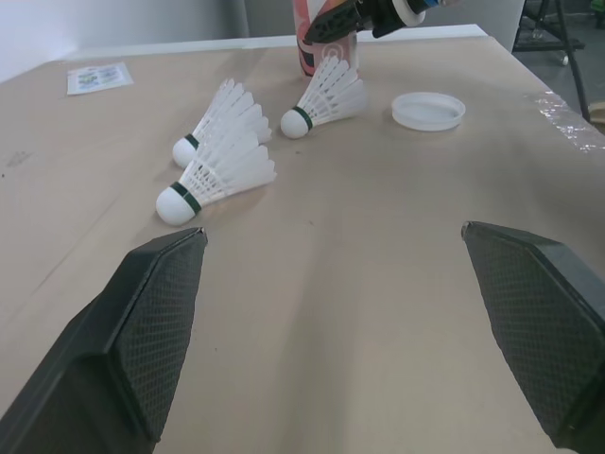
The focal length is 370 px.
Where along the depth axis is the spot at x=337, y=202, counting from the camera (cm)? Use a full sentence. Measured from the camera, the spot at x=337, y=202 is 26.7 centimetres away.
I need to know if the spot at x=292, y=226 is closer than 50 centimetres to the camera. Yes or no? yes
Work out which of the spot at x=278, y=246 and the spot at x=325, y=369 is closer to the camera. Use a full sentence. Looking at the spot at x=278, y=246 and the spot at x=325, y=369, what sits nearer the lens is the spot at x=325, y=369.
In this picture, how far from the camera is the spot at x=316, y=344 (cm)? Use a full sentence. The distance between the lens and the spot at x=316, y=344 is 18.1 centimetres.
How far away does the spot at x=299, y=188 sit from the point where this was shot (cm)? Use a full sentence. The distance from the camera to the spot at x=299, y=188 is 28.5 centimetres.
